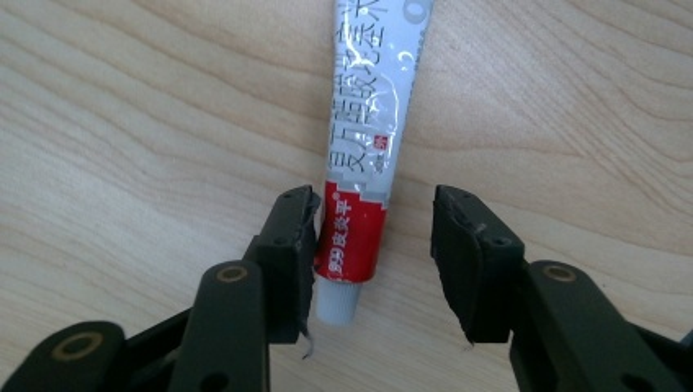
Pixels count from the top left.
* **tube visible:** yes
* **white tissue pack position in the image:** not found
